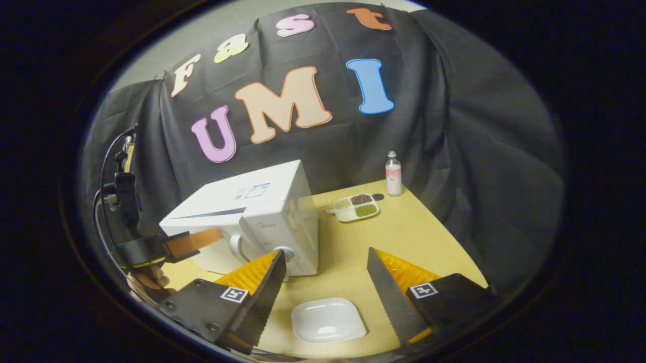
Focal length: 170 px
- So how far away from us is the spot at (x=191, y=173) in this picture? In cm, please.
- approximately 71.5 centimeters
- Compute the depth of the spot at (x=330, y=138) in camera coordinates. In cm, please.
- approximately 63.4 centimeters
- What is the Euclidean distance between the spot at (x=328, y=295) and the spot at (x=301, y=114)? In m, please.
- approximately 0.680 meters
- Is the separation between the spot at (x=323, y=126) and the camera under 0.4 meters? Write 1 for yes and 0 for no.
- 0
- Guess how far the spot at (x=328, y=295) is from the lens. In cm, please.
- approximately 28.1 centimeters
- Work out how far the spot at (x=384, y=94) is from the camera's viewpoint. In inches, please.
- approximately 20.9 inches
